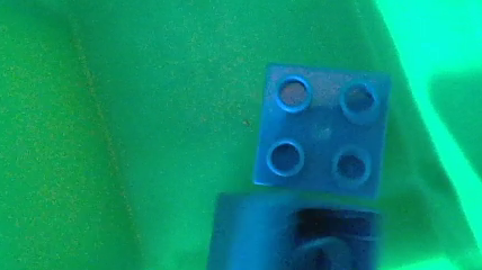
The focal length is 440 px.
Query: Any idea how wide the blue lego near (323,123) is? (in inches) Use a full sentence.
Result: The breadth of the blue lego near (323,123) is about 1.2in.
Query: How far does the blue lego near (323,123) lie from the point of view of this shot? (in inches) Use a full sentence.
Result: In this image, the depth of the blue lego near (323,123) is roughly 4.4in.
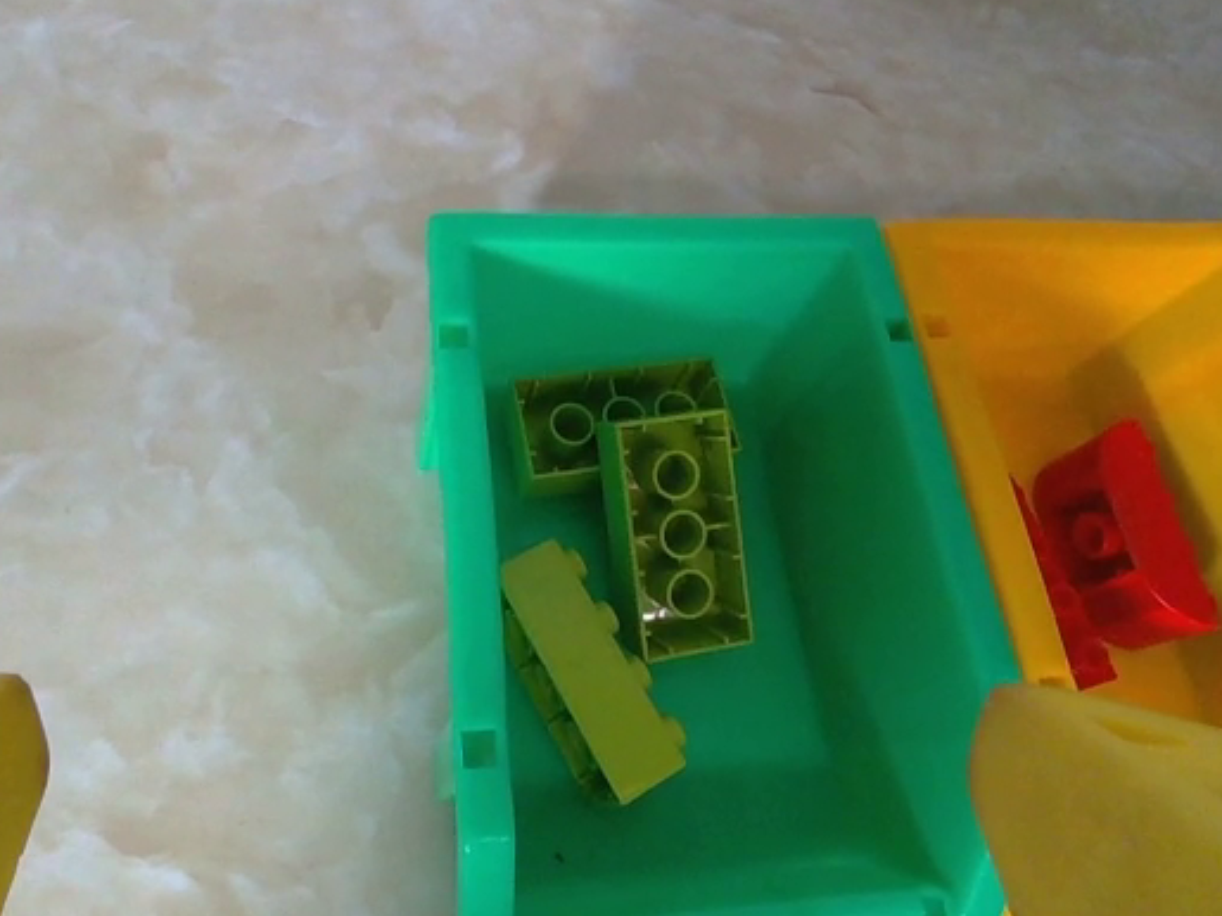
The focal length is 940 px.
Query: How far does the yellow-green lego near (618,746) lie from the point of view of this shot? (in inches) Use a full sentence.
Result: In this image, the depth of the yellow-green lego near (618,746) is roughly 8.8in.
